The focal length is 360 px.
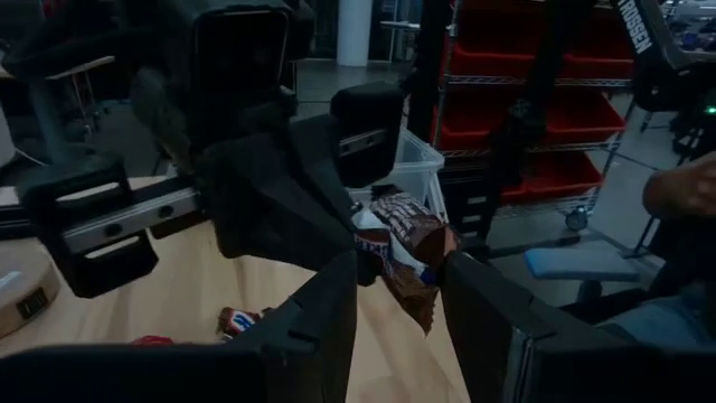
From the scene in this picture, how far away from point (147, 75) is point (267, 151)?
0.358ft

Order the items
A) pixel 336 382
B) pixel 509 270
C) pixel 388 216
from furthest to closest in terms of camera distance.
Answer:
1. pixel 509 270
2. pixel 388 216
3. pixel 336 382

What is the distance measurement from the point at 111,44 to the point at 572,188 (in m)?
2.288

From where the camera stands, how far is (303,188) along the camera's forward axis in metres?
0.162

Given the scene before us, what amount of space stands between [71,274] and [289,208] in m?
0.085

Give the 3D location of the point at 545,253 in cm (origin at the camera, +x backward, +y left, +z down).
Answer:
(-83.7, -43.0, 11.3)

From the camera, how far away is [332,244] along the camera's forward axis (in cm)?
14.1

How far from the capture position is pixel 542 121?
0.737 metres

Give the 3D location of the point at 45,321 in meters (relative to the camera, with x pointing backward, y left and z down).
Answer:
(-0.388, 0.341, 0.127)

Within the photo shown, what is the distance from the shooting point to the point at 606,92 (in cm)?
187.9

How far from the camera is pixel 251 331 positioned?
62 mm

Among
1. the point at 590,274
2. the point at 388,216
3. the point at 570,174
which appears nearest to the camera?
the point at 388,216

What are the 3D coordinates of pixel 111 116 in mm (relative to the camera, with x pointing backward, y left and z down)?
(-3473, 2412, -850)

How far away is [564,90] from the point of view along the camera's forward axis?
6.151 feet

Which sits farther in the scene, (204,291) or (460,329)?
(204,291)

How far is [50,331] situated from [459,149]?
1.613 meters

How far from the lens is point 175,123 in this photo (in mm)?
177

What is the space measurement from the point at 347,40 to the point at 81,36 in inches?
190.56

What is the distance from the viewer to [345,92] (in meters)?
0.205

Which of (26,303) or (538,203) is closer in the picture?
(26,303)

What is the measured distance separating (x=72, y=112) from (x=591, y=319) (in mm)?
3675

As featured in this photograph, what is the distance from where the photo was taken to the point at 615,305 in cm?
85.3

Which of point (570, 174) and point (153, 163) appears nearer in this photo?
point (570, 174)
